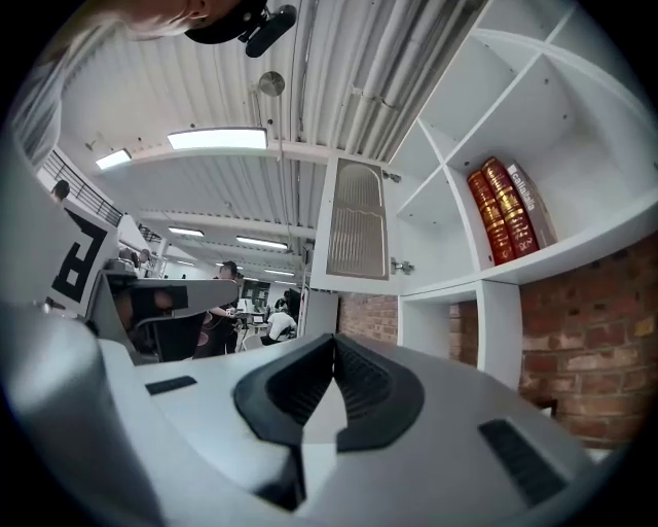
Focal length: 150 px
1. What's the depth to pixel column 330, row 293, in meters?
2.523
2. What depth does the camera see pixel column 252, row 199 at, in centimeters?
253.5
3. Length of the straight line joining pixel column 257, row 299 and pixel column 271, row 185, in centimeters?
385.4
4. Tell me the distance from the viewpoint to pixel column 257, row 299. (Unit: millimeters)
4770
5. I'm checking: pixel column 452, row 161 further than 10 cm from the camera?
Yep
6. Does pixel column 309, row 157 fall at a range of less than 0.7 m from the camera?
Nope
